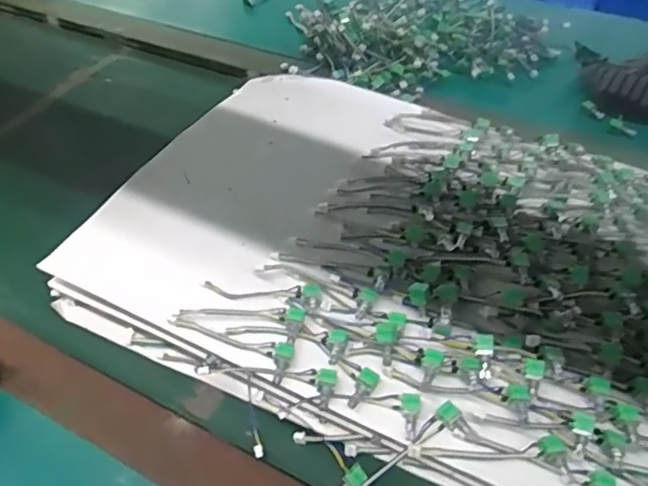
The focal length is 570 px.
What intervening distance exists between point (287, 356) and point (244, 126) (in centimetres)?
27.2

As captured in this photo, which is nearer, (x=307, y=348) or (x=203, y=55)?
(x=307, y=348)

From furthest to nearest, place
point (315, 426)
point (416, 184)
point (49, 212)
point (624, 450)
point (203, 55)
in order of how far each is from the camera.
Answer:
point (203, 55)
point (49, 212)
point (416, 184)
point (315, 426)
point (624, 450)

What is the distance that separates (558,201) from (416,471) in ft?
0.860

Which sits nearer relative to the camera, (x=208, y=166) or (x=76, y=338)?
(x=76, y=338)

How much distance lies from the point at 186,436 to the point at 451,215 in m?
0.271

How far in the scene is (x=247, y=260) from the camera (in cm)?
44.3

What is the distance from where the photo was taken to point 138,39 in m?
0.803

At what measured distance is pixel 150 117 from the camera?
0.683 meters

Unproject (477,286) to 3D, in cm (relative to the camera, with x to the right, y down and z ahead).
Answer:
(11.6, 3.3, 43.0)

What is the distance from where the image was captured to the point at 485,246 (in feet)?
1.490

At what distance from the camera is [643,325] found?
40.7 centimetres

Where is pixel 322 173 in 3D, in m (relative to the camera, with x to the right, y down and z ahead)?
(-0.001, -0.062, 0.513)

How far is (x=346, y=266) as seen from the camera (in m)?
0.441

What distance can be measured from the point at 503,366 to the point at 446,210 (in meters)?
0.151

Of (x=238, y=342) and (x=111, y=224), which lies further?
(x=111, y=224)

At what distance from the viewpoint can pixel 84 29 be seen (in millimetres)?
844

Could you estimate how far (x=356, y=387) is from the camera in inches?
14.79

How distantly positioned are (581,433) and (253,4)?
75.3 centimetres

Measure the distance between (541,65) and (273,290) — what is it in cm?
51.4

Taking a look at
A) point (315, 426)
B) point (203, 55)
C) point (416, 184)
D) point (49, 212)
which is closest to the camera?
point (315, 426)

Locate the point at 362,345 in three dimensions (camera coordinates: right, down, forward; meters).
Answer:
(0.027, 0.071, 0.397)

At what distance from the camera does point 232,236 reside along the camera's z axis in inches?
18.18
